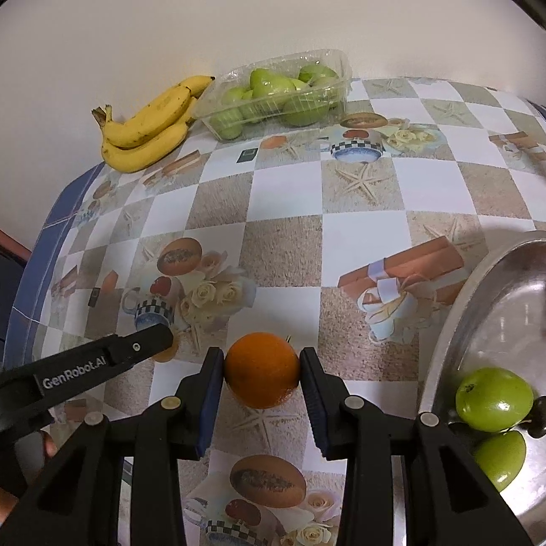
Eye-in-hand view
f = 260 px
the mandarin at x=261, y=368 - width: 3 centimeters
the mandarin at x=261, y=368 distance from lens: 11 centimeters
